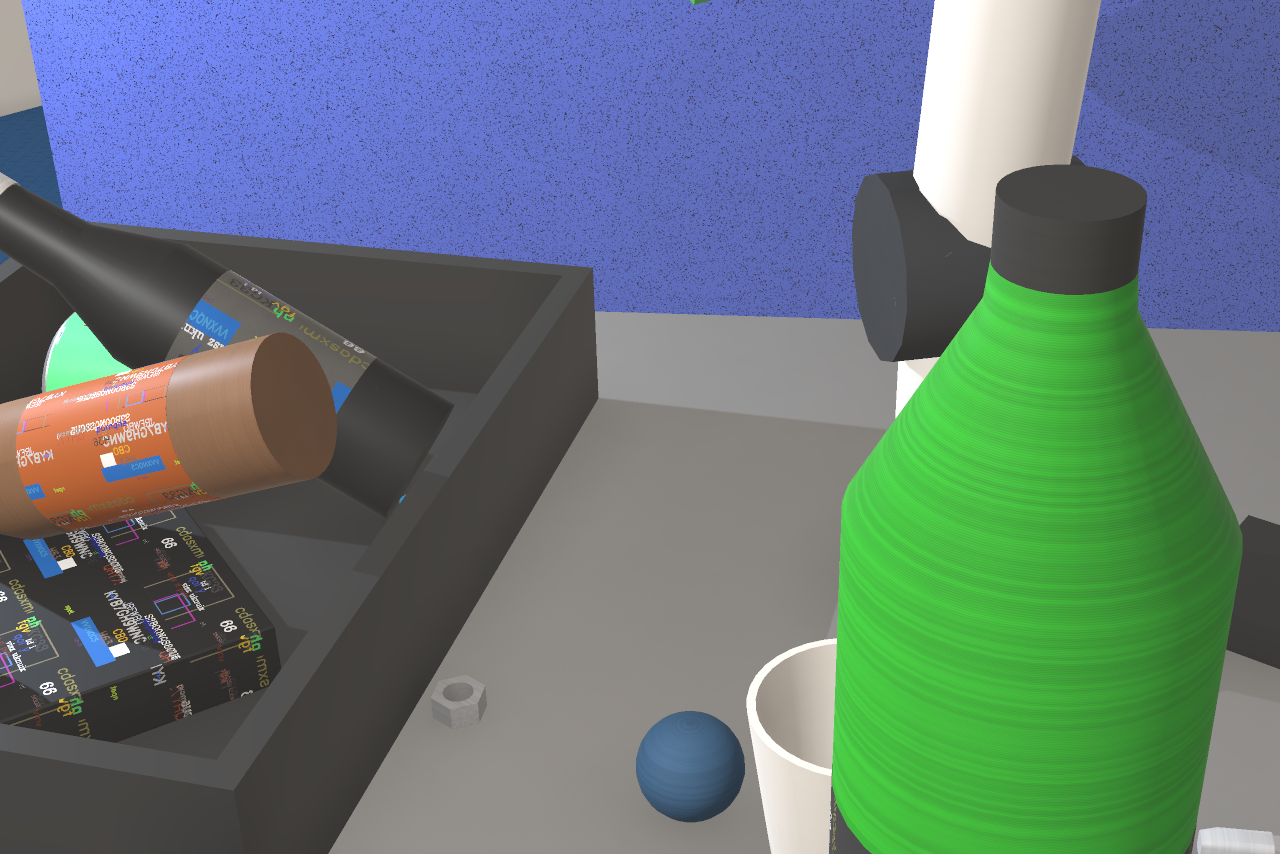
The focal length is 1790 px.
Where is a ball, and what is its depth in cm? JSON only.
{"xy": [690, 766], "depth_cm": 63.3}
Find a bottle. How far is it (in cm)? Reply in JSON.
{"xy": [1035, 565], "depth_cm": 36.4}
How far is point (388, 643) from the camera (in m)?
0.682
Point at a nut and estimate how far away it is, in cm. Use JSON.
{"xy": [459, 701], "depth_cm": 70.4}
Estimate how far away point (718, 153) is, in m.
1.306
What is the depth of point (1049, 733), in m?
0.377
